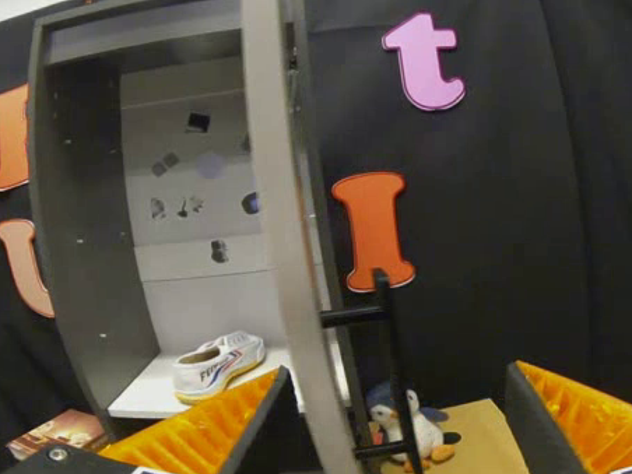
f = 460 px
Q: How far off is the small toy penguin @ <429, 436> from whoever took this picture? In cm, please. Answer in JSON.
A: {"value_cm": 68.9}
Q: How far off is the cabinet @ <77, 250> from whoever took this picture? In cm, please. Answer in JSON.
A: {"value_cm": 57.9}
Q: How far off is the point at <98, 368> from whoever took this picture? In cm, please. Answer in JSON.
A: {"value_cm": 56.8}
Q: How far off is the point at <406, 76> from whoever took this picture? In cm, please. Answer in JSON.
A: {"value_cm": 95.0}
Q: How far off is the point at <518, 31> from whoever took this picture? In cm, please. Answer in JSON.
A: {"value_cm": 91.9}
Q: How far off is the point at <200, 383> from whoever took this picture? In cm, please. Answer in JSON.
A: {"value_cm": 57.3}
